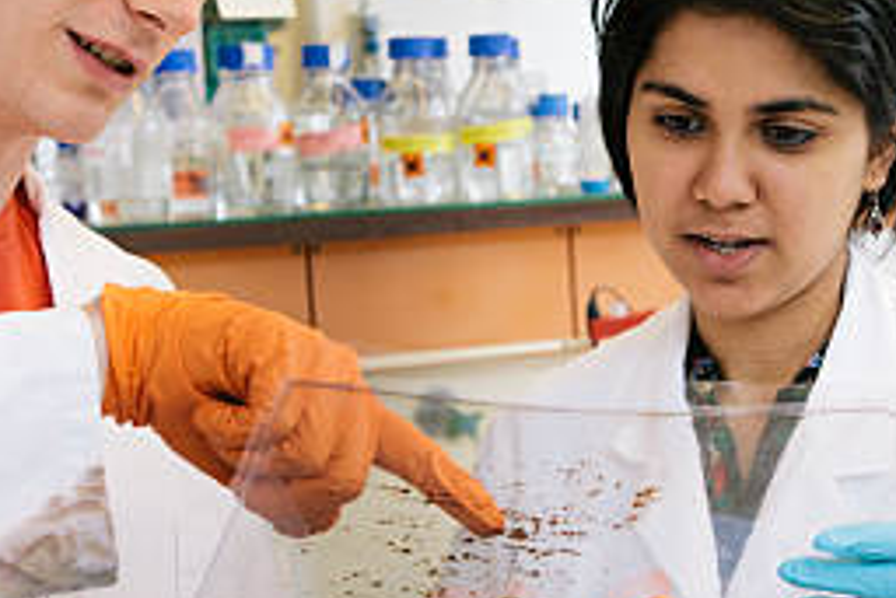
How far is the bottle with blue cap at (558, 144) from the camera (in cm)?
247.7
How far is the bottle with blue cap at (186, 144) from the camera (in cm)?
231.8
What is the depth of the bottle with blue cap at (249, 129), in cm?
234.0
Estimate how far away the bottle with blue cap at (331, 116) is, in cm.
239.3
